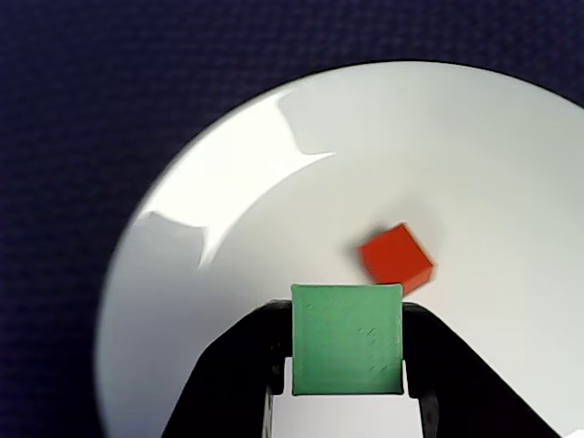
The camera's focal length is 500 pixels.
Checking: how far is the spot at (455,26) from my camera right now?
[1] 4.9 inches
[2] 10.3 inches
2
Quick one: depth of the spot at (263,108)?
[1] 8.0 inches
[2] 11.9 inches
1
Which is closest to the camera between the spot at (342,318) and the spot at (161,159)?
[1] the spot at (161,159)
[2] the spot at (342,318)
2
Looking at this photo, what's the depth of the spot at (485,273)?
[1] 3.9 inches
[2] 8.6 inches
[3] 5.8 inches
2
Estimate depth: the spot at (549,318).
[1] 8.1 inches
[2] 1.9 inches
[3] 3.9 inches
1
Any idea how far the spot at (139,181) is from the spot at (161,159)?
[1] 0.6 inches
[2] 1.0 inches
1
i need the depth for the spot at (139,181)
[1] 16.6 inches
[2] 8.7 inches
[3] 2.4 inches
[4] 4.5 inches
2
